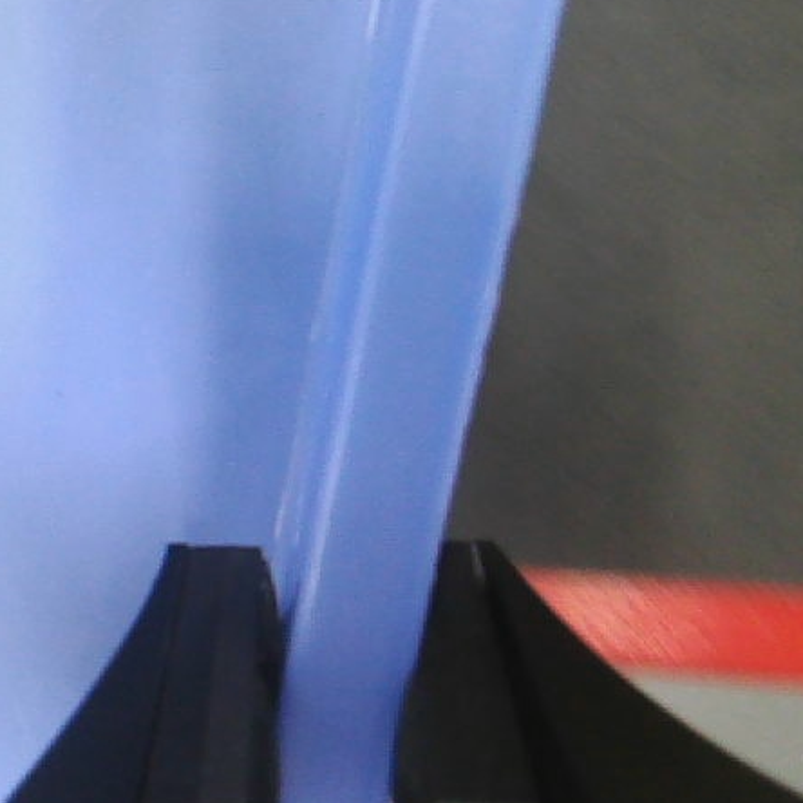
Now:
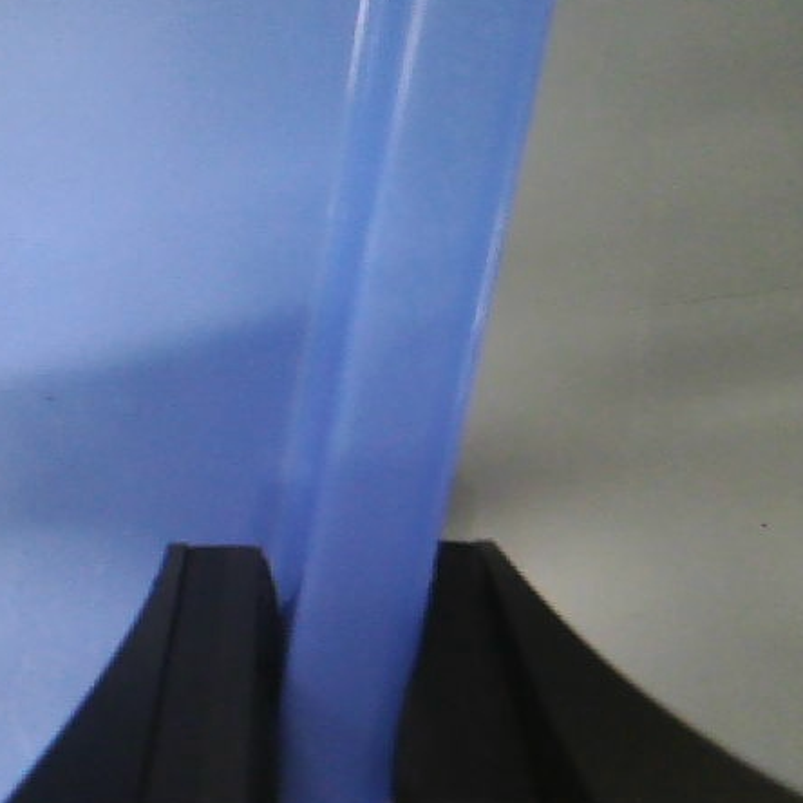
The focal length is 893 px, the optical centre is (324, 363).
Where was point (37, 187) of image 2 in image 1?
[84, 209]
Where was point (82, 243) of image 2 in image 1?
[128, 264]
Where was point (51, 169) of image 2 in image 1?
[98, 191]
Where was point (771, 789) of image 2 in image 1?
on the gripper
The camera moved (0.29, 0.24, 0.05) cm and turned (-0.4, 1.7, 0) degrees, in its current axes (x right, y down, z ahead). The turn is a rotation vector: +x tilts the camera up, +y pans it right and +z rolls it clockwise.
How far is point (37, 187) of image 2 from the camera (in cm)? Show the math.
Match in image 1: (84, 209)
Lens distortion: small
With the camera's turn undone = (84, 209) rotated by (0.4, -1.7, 0) degrees = (55, 201)
Disparity in x = 55 - 37 = 18 px
Pixels from centre = 55 - 324 = -269 px
Depth = (focal length * move right - pixels from centre * move ahead) / disparity = (893 * 0.29 - (-269) * 0.05) / 18 = (258.97 - (-13.45)) / 18 = 272.42 / 18 = 15.1 cm
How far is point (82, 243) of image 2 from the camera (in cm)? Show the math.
Match in image 1: (128, 264)
Lens distortion: small
With the camera's turn undone = (128, 264) rotated by (0.4, -1.7, 0) degrees = (100, 257)
Disparity in x = 100 - 82 = 18 px
Pixels from centre = 100 - 324 = -224 px
Depth = (focal length * move right - pixels from centre * move ahead) / disparity = (893 * 0.29 - (-224) * 0.05) / 18 = (258.97 - (-11.2)) / 18 = 270.17 / 18 = 15.0 cm
